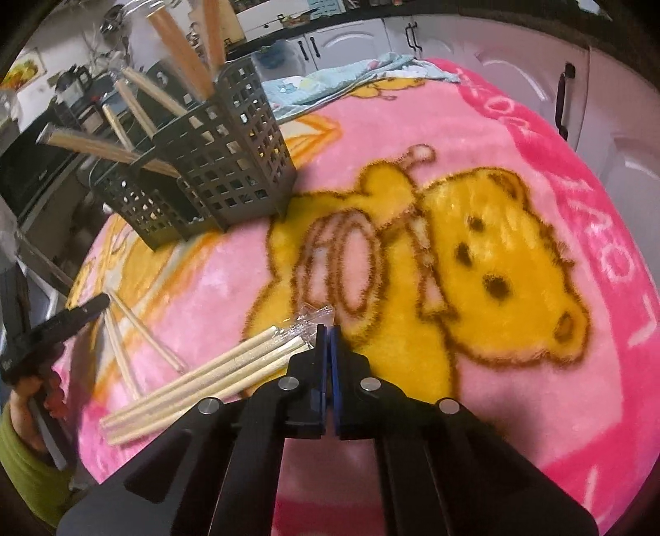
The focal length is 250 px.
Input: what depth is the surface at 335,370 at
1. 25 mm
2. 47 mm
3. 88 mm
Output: 3. 88 mm
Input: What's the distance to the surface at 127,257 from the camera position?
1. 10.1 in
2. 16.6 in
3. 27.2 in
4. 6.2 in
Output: 1. 10.1 in
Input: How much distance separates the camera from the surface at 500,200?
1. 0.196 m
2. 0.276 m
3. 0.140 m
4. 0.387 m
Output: 3. 0.140 m
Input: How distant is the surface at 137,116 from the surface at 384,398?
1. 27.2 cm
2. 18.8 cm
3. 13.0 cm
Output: 1. 27.2 cm
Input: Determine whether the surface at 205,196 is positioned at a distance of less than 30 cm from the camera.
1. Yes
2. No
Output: 1. Yes
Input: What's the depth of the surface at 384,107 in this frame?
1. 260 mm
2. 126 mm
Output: 1. 260 mm
